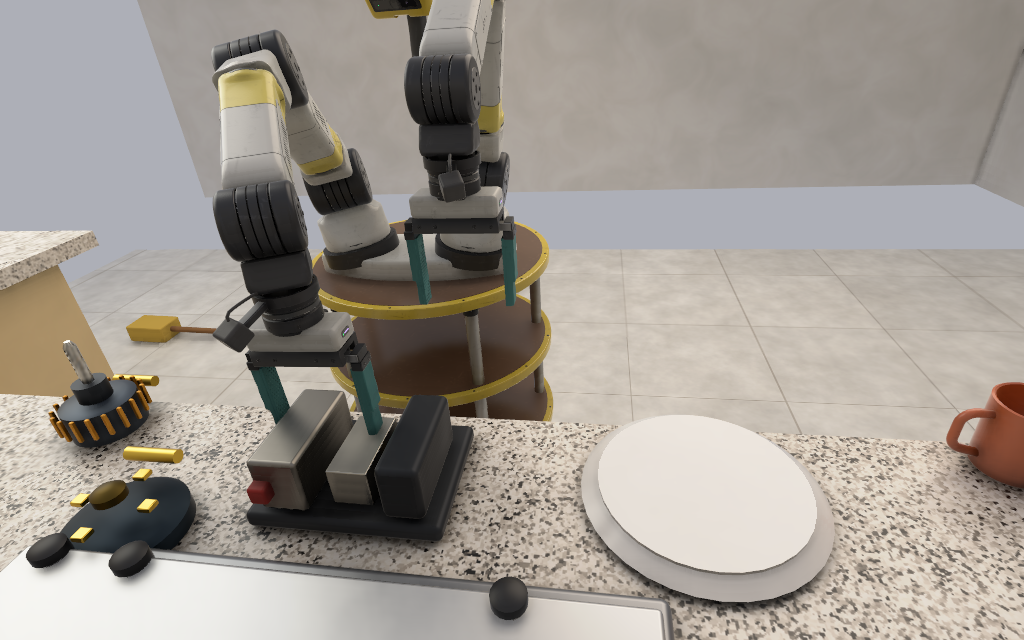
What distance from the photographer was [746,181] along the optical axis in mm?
4588

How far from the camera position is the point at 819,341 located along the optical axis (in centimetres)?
247.7

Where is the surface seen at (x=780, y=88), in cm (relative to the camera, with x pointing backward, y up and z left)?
(-421.0, 182.0, -211.1)

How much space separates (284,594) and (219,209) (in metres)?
0.375

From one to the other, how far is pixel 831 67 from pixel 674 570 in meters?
4.752

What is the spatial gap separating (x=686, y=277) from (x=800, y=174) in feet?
7.119

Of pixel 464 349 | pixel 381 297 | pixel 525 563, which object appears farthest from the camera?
pixel 464 349

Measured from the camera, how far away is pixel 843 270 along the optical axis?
310.8cm

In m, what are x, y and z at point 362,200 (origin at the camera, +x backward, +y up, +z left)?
(-1.146, 0.256, 0.320)

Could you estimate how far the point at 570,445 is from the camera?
727 millimetres

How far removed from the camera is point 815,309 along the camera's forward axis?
273.5 cm

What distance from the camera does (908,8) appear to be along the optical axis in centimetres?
384.6

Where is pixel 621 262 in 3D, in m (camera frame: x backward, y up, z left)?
(-3.397, 0.365, -0.695)

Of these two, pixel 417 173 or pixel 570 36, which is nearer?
pixel 570 36

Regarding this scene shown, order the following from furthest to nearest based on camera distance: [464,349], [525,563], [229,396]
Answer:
[229,396] → [464,349] → [525,563]

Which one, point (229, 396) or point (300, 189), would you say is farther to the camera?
point (300, 189)

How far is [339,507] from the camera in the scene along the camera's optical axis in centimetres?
62.6

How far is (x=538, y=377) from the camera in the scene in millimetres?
1507

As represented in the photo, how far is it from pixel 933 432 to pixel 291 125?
7.426 feet

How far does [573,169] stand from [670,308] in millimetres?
2323

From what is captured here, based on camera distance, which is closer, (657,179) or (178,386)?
(178,386)

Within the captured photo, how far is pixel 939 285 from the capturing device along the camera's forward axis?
288.0 centimetres

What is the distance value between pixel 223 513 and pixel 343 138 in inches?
189.82
